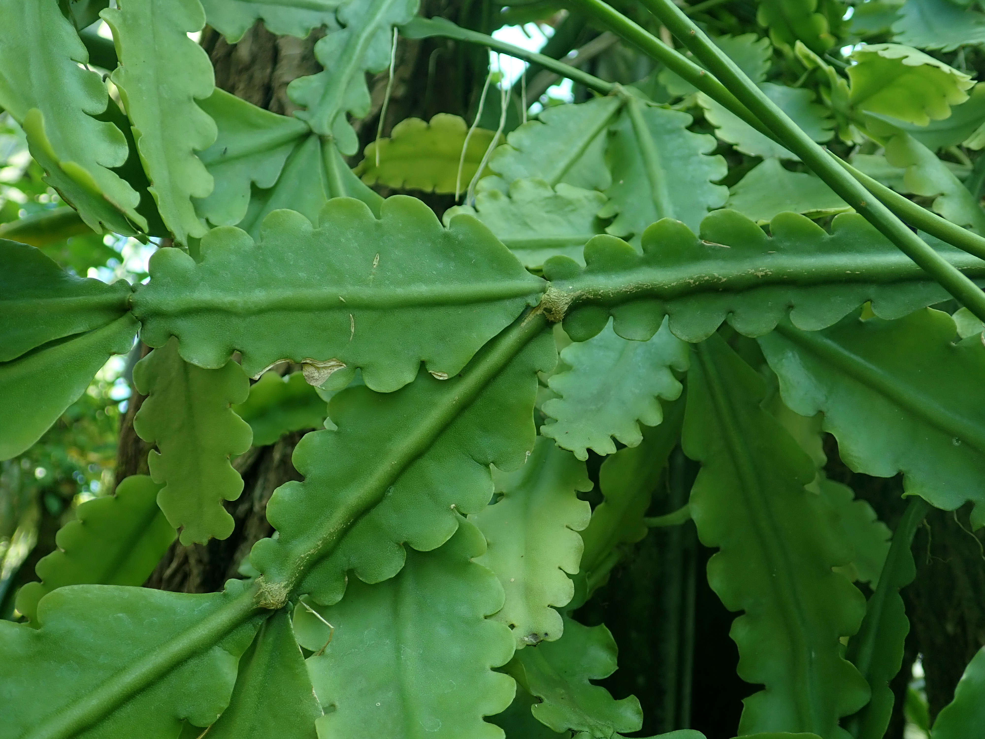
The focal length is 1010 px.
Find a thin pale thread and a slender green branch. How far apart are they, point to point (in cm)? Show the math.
Thin pale thread: pixel (386, 96), depth ≈ 38.6 cm
Slender green branch: pixel (502, 46), depth ≈ 38.0 cm
Difference across the image ≈ 4.8 cm
Depth difference = 38.6 − 38.0 = 0.6 cm
Total distance = √(difference across the image² + depth difference²) = √(4.8² + 0.6²) = 4.8 cm
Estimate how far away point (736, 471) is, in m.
0.286
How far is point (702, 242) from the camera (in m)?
0.263
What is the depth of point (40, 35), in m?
0.246
